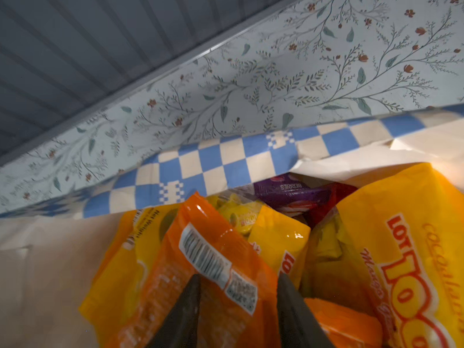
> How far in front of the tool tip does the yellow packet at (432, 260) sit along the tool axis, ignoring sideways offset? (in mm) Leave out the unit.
7
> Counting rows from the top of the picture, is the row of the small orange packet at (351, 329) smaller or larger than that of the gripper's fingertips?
larger
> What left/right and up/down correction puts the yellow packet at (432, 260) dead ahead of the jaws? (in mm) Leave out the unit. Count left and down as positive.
(-99, -7)
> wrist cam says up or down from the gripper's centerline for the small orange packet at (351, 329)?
down
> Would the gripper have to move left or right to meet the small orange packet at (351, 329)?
right
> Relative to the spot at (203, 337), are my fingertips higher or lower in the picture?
higher
